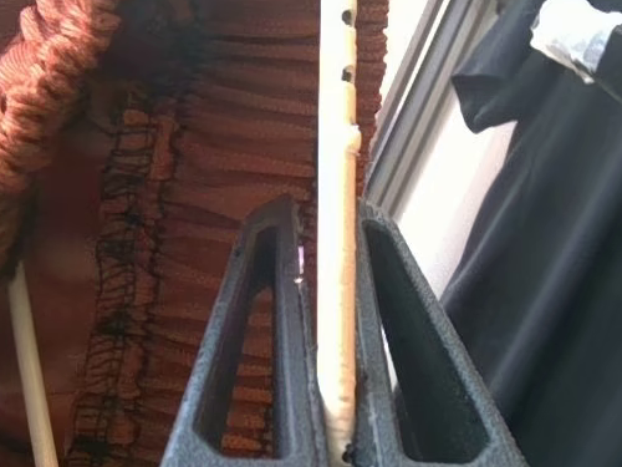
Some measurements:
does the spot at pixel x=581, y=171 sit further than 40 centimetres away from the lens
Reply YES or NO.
YES
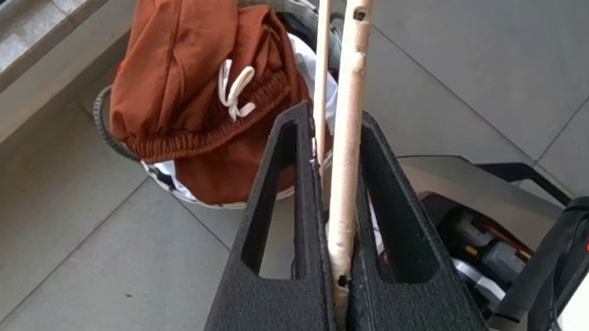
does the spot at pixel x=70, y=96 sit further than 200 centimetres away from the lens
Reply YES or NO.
NO
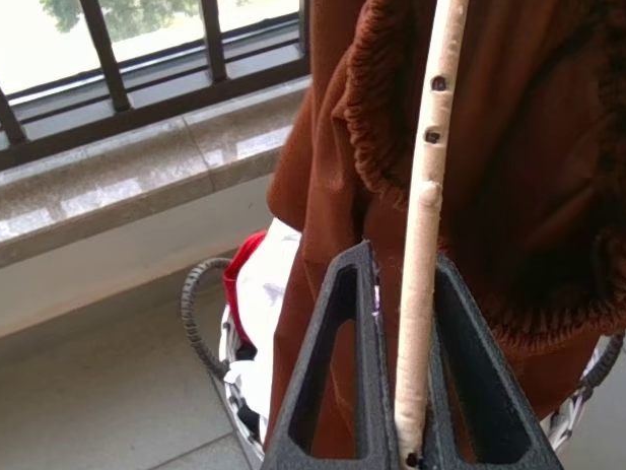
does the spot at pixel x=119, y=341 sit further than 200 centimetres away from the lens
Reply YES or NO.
NO
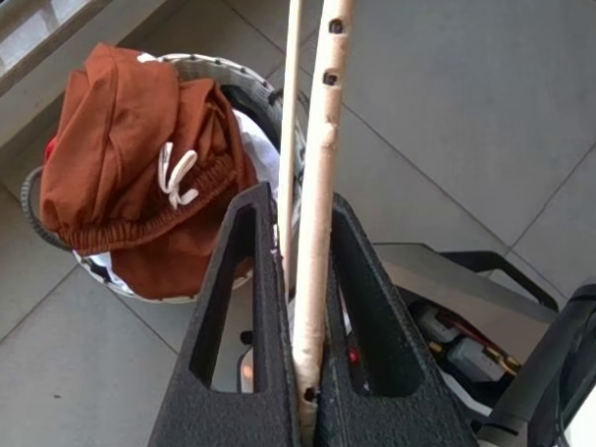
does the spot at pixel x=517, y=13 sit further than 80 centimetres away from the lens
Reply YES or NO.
YES
